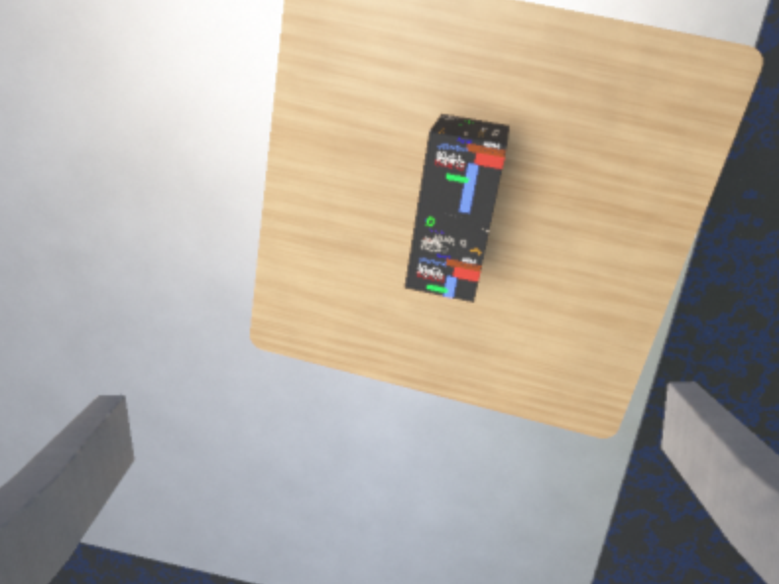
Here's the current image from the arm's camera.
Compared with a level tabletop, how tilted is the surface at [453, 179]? 0 deg
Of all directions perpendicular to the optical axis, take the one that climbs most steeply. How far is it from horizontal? 28 deg
